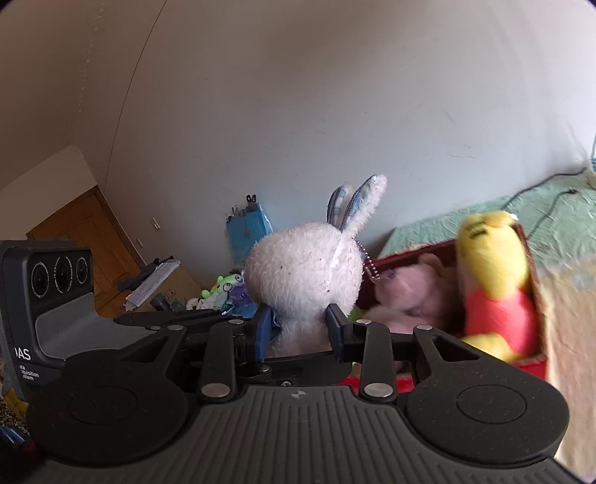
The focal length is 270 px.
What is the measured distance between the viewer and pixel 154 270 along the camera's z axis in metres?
1.329

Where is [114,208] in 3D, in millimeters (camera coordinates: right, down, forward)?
(-1693, -303, 2126)

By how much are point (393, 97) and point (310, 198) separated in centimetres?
42.1

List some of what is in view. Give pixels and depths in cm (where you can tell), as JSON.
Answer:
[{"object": "white plush rabbit", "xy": [304, 277], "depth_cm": 12.9}, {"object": "bed", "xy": [559, 219]}, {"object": "yellow bear", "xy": [492, 283], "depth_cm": 17.7}, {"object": "red box", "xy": [538, 294]}, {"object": "pink plush", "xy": [414, 294], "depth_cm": 24.0}]

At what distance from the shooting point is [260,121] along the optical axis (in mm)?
821

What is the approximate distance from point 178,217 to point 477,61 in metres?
1.508

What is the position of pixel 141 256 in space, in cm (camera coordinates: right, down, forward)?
(-148.1, 14.0, 231.0)

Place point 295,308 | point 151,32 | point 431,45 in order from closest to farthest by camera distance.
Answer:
point 295,308, point 431,45, point 151,32

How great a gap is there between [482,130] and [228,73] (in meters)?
0.763

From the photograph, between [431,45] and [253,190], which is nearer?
[431,45]

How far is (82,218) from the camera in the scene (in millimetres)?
2028

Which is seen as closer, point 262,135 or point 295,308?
point 295,308

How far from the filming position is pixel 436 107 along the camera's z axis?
0.533 metres

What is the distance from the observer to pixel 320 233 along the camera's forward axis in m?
0.146

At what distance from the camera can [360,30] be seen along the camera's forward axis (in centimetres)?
50.9

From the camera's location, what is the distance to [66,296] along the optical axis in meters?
0.126

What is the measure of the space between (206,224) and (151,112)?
634 millimetres

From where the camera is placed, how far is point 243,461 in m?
0.036
